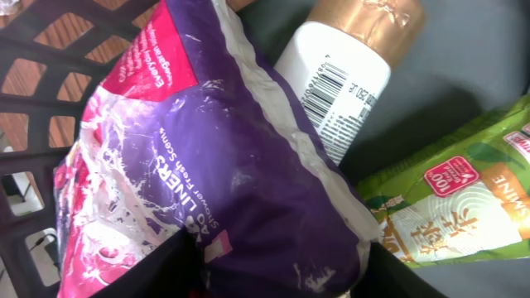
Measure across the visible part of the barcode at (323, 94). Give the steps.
True size: about 1.2 cm
Edge pixels: (309, 86), (333, 101)
Apparent size = sqrt((333 - 309)^2 + (101 - 86)^2) = 28 px
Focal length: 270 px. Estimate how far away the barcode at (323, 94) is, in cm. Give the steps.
Depth = focal length * true size / apparent size = 270 * 1.2 / 28 = 11.6 cm
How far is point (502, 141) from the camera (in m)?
0.094
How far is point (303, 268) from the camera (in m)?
0.065
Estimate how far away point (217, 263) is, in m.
0.072
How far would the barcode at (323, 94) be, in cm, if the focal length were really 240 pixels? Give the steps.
Depth = focal length * true size / apparent size = 240 * 1.2 / 28 = 10.3 cm
